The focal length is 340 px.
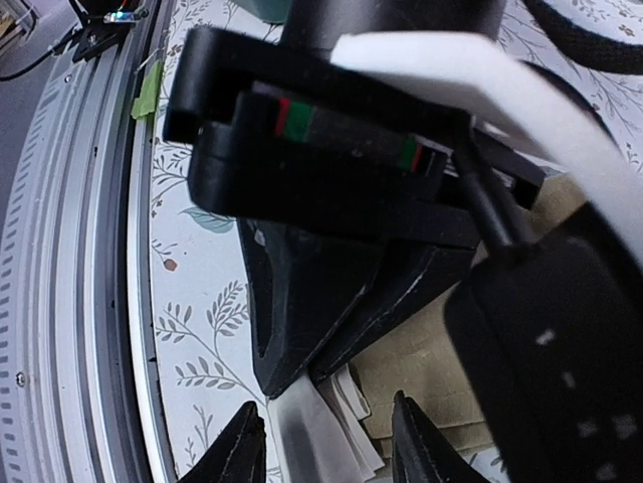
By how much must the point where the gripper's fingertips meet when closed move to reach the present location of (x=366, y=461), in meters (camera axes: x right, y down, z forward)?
(0.015, 0.034, 0.020)

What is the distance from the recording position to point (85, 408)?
0.143 metres

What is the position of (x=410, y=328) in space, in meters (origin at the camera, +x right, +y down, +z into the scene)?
(0.033, 0.034, 0.125)

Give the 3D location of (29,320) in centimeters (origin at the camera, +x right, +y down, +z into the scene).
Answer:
(-19.6, 5.4, 16.6)

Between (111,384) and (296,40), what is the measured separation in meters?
0.189

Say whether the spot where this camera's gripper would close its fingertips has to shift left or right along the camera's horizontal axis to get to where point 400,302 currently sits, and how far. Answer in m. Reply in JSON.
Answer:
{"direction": "right", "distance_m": 0.018}

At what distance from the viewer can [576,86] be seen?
0.159 m

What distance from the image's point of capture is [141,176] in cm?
21.1

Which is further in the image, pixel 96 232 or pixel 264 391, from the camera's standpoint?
pixel 96 232

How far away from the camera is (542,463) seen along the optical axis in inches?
0.91

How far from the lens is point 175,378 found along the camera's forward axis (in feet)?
0.462

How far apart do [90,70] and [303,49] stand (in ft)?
1.022

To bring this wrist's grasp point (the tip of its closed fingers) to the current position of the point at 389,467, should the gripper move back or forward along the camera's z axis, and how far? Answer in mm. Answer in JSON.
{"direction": "forward", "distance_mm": 21}

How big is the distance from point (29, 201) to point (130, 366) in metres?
0.164

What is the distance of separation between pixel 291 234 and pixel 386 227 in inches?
0.71

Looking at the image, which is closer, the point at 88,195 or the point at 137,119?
the point at 88,195

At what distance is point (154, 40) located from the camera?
10.32 inches

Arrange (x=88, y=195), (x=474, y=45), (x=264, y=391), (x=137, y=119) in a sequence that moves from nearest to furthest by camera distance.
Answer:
1. (x=474, y=45)
2. (x=264, y=391)
3. (x=88, y=195)
4. (x=137, y=119)

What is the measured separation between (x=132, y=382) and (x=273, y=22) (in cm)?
25.4

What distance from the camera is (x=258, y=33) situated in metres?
0.215

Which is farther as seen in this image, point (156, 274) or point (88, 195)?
point (88, 195)

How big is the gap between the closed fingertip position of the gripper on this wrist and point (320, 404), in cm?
2.9

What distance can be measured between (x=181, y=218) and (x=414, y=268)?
0.133 metres

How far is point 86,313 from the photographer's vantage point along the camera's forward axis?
0.161 meters

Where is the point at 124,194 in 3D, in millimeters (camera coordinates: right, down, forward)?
(-137, -31, 208)

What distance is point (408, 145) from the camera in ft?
0.199

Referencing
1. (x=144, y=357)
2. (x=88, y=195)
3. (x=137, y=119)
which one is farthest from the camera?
(x=137, y=119)
